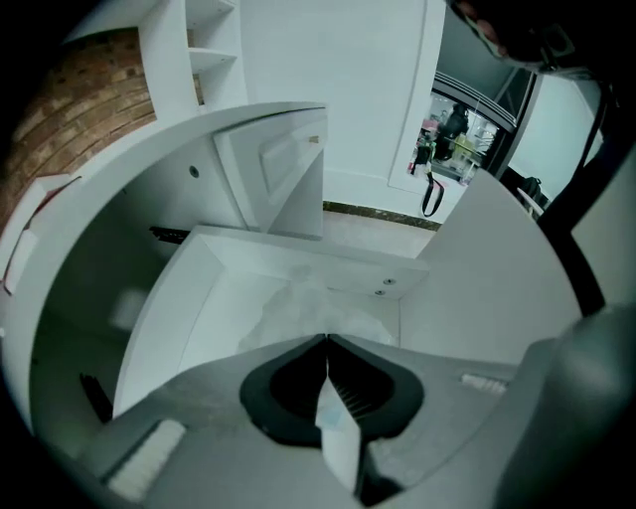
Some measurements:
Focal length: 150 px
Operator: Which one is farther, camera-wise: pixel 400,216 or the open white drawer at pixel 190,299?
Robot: Pixel 400,216.
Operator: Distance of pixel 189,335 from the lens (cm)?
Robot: 15.7 centimetres.
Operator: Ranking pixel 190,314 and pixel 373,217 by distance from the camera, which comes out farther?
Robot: Pixel 373,217.
